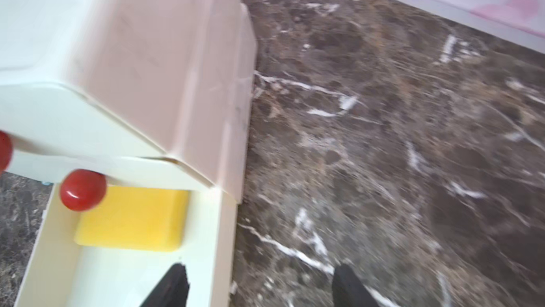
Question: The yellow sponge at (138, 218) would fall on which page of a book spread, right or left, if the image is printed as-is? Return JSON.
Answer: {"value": "left"}

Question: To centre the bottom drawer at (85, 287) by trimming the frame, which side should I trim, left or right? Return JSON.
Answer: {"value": "right"}

